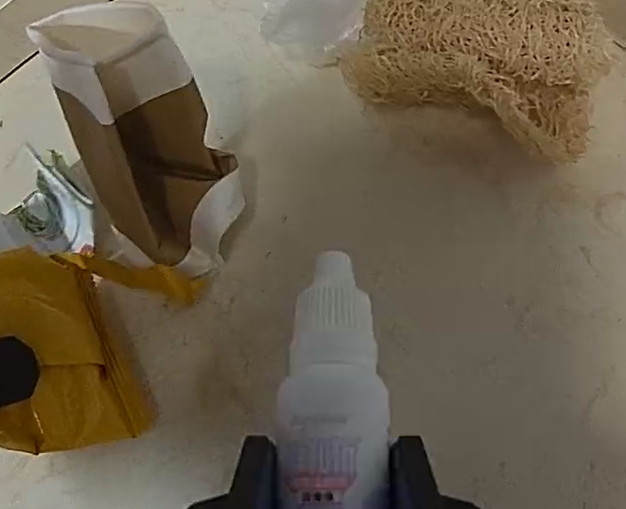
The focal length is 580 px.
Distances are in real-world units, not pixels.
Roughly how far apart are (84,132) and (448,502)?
133mm

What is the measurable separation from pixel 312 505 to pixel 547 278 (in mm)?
96

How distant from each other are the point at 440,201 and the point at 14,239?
0.533 ft

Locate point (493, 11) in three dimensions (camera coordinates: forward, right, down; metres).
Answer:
(0.153, 0.052, -0.072)

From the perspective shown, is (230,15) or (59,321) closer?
(59,321)

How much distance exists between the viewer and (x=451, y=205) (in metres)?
0.18

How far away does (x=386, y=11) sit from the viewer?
0.17 metres

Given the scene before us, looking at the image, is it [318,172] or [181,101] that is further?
[318,172]

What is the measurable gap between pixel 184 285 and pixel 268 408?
48 mm

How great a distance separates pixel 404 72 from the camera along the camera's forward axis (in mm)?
168

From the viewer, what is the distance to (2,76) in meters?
0.30

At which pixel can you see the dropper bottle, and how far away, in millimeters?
(335, 409), 111 millimeters

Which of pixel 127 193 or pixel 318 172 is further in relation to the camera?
pixel 318 172

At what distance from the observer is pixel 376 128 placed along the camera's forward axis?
19.9cm

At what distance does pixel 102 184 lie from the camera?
6.59 inches

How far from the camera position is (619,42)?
18.8cm

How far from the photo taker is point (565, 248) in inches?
6.27

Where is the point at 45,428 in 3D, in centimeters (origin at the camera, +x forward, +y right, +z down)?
(15.8, -8.2, 5.2)
